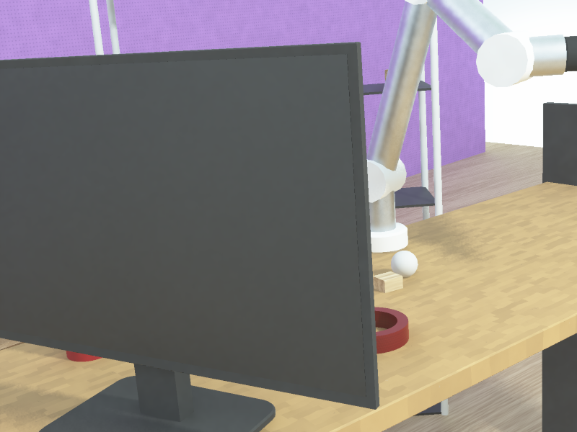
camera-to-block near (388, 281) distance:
1244mm.
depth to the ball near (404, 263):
1286mm.
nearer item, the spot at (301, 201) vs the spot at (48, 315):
The spot at (301, 201).
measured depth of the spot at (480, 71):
1151mm.
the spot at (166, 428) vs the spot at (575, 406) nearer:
The spot at (166, 428).
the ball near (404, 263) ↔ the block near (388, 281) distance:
57mm.
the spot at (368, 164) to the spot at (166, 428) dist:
681mm.
